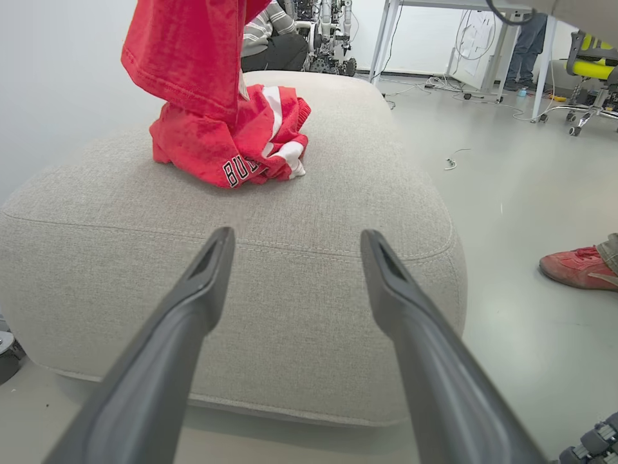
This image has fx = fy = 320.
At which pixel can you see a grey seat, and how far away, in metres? 294,309, 0.292 metres
